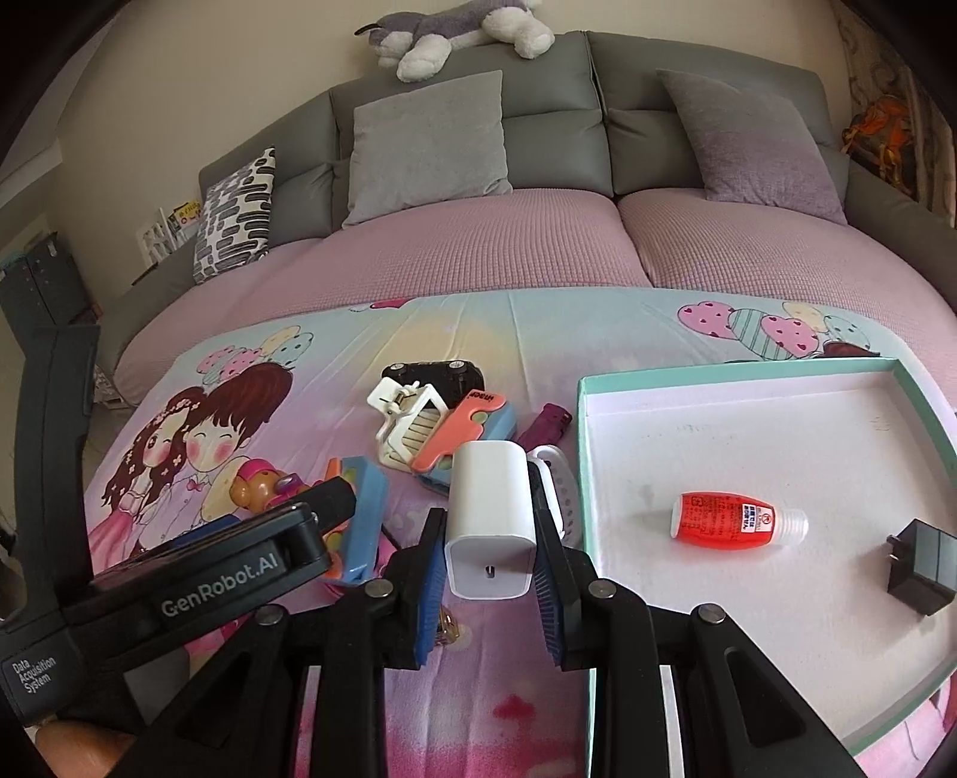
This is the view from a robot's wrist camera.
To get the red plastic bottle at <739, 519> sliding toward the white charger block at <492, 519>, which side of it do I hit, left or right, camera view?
right
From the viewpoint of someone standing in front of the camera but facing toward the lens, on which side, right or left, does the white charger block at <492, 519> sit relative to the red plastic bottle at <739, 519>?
right
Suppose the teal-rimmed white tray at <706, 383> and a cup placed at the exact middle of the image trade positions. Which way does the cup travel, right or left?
right
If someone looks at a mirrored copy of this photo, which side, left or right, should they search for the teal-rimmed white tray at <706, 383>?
left
